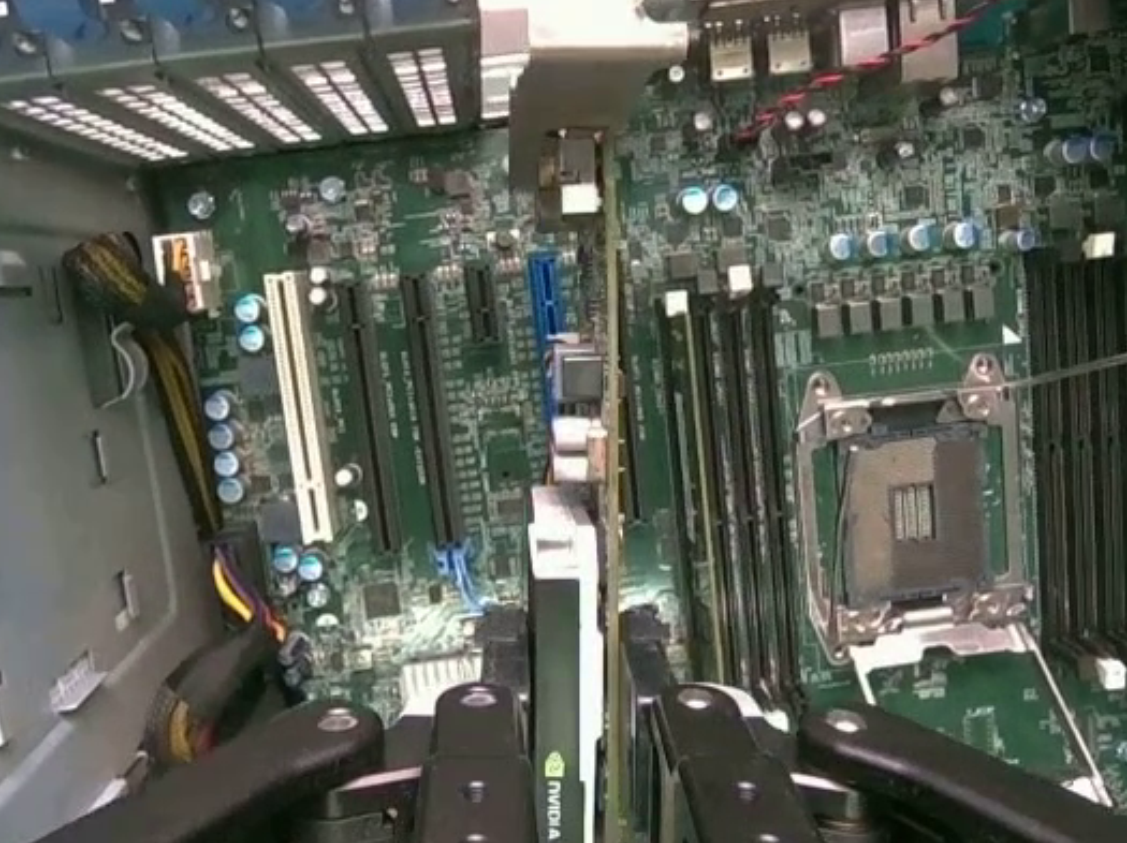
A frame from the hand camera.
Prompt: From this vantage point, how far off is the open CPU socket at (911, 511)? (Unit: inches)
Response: Roughly 11.4 inches from the viewpoint.

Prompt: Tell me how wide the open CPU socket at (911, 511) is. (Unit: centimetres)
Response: Somewhere near 7.8 centimetres.

